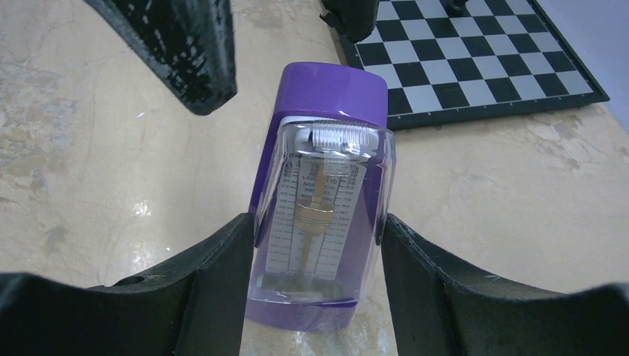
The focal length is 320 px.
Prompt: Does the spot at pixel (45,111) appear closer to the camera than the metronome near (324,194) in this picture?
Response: Nope.

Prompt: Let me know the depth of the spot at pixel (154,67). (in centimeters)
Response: It's roughly 7.1 centimeters from the lens.

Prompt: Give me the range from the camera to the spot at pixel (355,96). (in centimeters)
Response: I'd estimate 10.8 centimeters.

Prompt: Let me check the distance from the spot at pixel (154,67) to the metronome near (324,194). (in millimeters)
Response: Estimated: 63 millimeters.

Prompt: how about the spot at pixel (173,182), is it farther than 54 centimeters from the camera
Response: Nope.

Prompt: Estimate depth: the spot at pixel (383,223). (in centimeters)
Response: It's 12.7 centimeters away.

